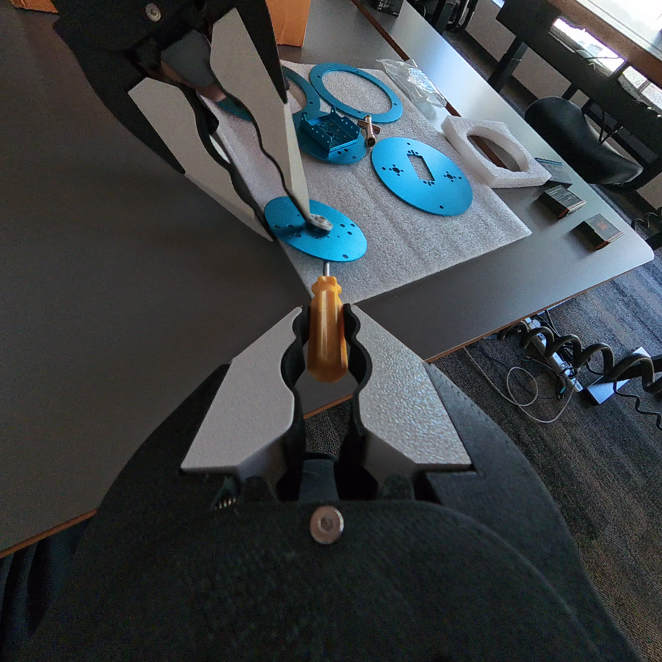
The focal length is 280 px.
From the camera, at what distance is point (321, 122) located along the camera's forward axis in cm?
28.4

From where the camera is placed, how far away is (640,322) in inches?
60.18

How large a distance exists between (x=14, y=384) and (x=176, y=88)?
0.166m

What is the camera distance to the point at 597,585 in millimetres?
858

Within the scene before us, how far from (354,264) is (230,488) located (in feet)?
0.605

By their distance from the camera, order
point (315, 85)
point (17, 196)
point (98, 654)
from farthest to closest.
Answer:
point (315, 85) → point (17, 196) → point (98, 654)

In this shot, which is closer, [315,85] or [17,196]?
[17,196]

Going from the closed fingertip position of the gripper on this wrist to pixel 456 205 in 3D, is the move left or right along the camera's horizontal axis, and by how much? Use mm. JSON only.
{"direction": "right", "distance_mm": 134}

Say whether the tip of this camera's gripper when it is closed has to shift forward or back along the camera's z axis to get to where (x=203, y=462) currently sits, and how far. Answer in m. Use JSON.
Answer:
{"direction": "back", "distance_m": 0.089}

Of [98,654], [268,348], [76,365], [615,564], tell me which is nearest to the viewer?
[98,654]

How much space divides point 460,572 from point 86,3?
23.7 centimetres

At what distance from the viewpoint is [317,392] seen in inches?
6.67

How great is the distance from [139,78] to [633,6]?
12.765 ft

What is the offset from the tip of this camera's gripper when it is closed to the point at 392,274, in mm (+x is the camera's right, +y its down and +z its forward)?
(51, -33, 72)

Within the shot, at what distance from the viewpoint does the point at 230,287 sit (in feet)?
0.601

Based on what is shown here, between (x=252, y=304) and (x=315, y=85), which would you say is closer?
(x=252, y=304)

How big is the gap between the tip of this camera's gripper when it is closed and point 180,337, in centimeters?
8.8

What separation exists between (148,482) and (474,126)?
499mm

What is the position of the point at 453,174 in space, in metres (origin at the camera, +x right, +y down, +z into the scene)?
(0.140, -0.178, 0.316)

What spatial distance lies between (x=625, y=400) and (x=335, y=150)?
170.1 cm

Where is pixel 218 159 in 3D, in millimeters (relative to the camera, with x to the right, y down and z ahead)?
(-68, -105, 169)

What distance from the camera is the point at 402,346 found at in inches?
4.04

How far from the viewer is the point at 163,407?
14.4cm

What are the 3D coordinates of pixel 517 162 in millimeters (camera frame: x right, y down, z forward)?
(260, -235, 387)

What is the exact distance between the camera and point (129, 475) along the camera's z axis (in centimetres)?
6.2

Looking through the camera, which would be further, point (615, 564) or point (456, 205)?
point (615, 564)

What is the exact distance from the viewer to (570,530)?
2.999ft
